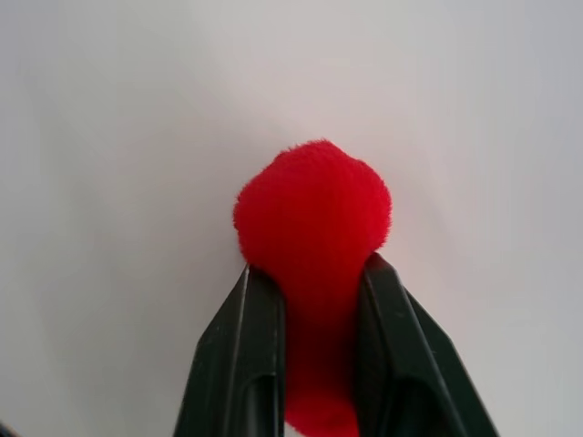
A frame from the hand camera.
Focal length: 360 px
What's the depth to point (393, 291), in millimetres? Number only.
68

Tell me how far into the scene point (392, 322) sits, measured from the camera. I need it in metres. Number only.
0.061

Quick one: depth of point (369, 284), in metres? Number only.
0.070

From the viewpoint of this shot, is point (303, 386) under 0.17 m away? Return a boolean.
true

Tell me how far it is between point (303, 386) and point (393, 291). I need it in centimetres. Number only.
2.6

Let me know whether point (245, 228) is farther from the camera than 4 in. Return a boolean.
false

